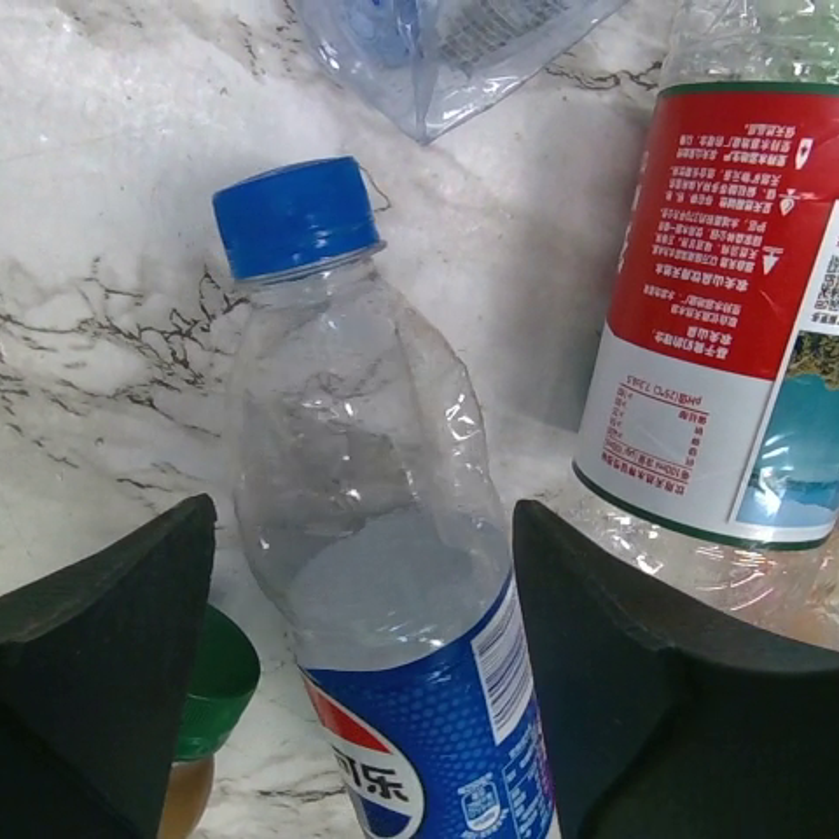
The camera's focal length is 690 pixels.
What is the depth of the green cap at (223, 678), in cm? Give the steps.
True size ≈ 3.1 cm
Edges: (205, 755), (236, 626)
Apparent size = √((236 − 205)² + (755 − 626)²) = 133 px
Distance from the camera = focal length × true size ÷ apparent size = 690 × 3.1 ÷ 133 = 16.1 cm
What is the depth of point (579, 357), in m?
0.194
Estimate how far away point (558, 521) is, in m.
0.128
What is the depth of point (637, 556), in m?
0.221
